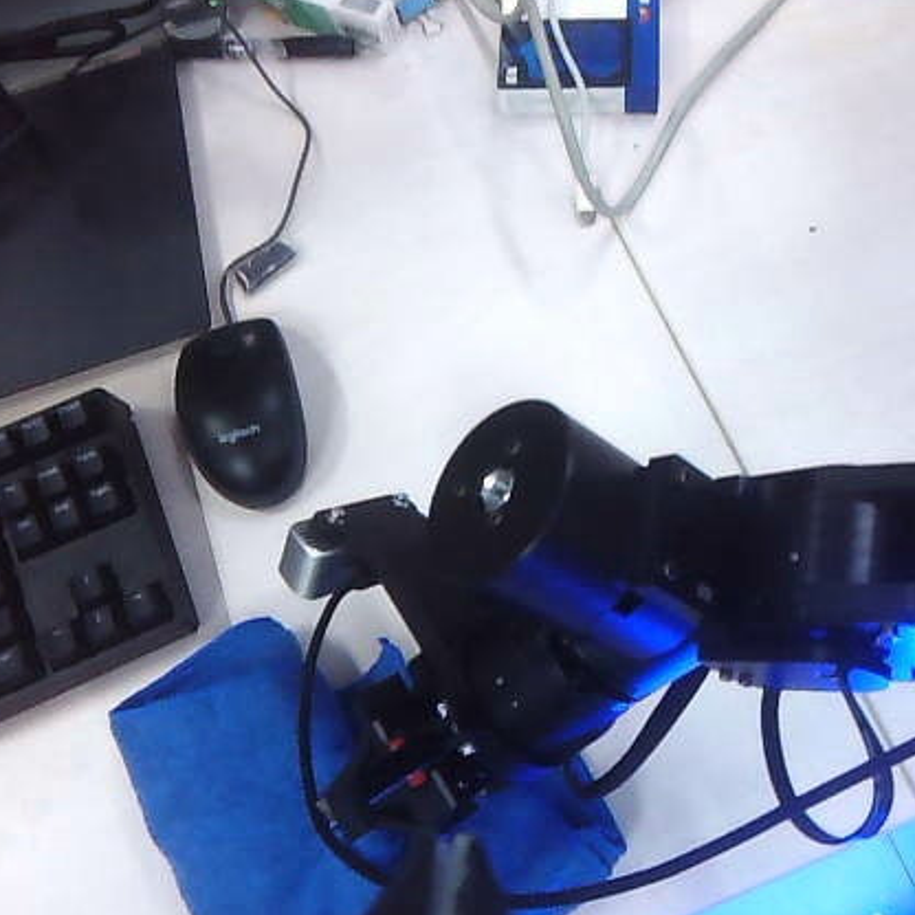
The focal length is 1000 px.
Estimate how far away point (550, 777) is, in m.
0.43
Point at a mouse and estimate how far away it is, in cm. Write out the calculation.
Position in the image: (236, 386)
Edges: (183, 431), (301, 402)
Span in the image = √((301 − 183)² + (431 − 402)²) = 122 px
Actual span ≈ 5.9 cm
Depth = focal length × actual span ÷ span in the image = 1000 × 5.9 ÷ 122 = 48.4 cm
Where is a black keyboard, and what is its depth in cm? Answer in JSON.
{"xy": [7, 568], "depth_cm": 48.1}
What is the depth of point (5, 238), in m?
0.59
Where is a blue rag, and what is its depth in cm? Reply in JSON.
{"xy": [207, 744], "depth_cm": 44.3}
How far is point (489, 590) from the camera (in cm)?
29.2
